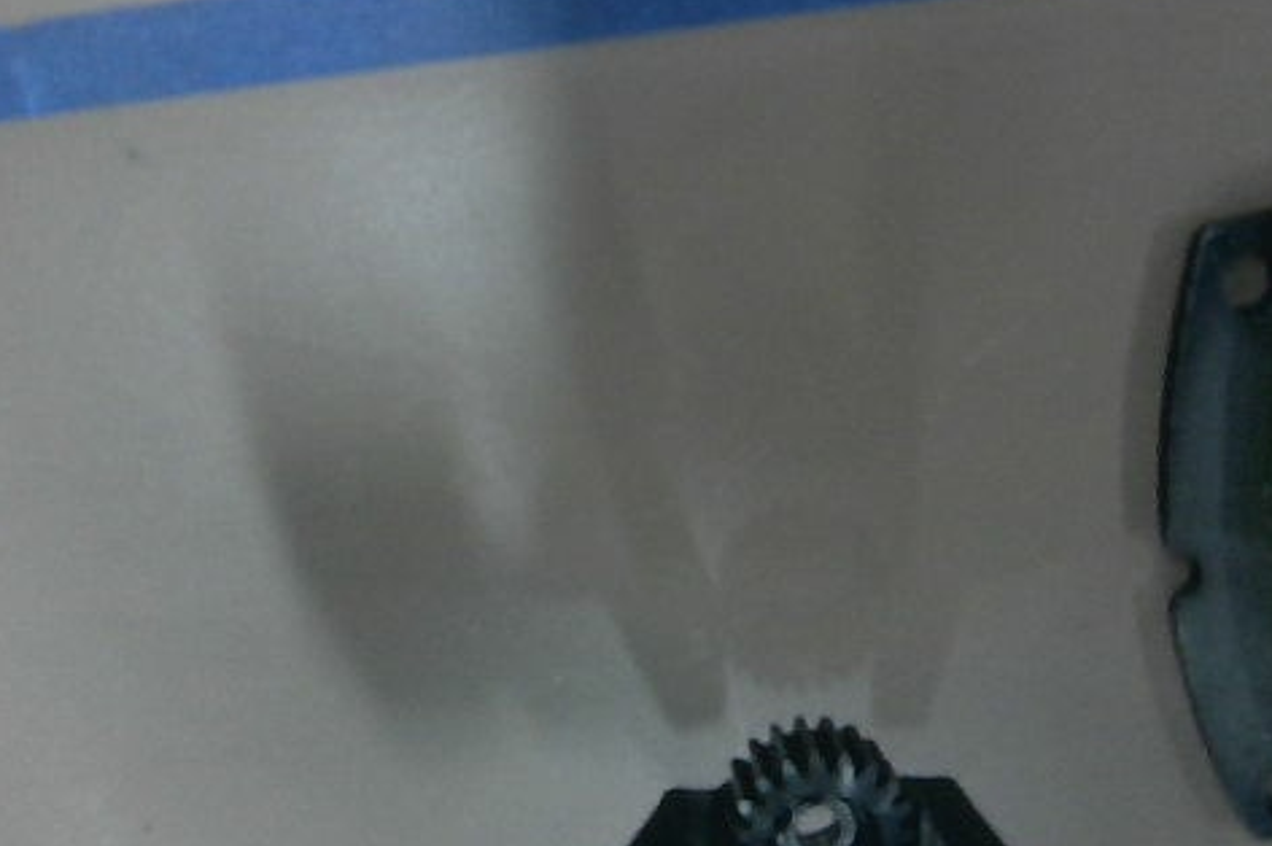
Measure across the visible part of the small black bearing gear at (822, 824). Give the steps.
Actual span ≈ 2.0 cm
Endpoints: (731, 824), (912, 824)
Span in pixels = 912 - 731 = 181 px
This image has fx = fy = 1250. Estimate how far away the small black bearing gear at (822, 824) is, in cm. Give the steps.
Distance from the camera = focal length · actual span / span in pixels = 1250 · 2.0 / 181 = 13.8 cm
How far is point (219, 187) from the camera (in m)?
0.141
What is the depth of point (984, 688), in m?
0.168
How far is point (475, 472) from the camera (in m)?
0.154
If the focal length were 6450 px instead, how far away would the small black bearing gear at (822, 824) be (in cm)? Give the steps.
Distance from the camera = focal length · actual span / span in pixels = 6450 · 2.0 / 181 = 71.3 cm
